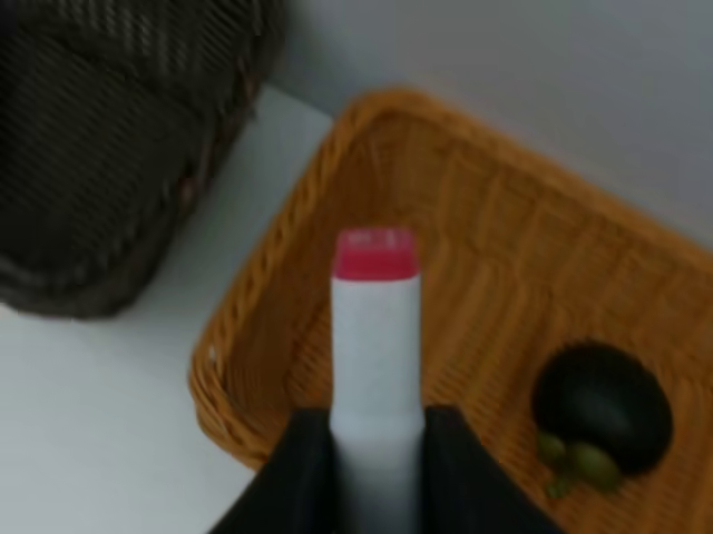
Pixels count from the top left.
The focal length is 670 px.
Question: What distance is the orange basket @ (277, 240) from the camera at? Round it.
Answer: 31 cm

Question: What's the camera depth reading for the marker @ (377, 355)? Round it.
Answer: 10 cm

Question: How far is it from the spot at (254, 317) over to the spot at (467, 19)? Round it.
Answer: 17 cm

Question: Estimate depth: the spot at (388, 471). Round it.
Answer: 10 cm

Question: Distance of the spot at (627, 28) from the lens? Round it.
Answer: 28 cm

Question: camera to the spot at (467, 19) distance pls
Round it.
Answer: 32 cm

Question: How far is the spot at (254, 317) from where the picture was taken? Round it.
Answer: 31 cm

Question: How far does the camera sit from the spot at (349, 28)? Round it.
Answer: 37 cm

